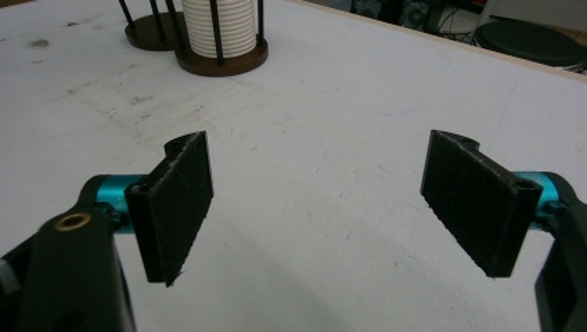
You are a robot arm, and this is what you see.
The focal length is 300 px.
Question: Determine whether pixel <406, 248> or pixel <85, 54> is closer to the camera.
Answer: Pixel <406, 248> sits closer.

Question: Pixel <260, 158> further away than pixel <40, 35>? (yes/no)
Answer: No

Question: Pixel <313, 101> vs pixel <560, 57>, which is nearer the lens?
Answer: The closer one is pixel <313, 101>.

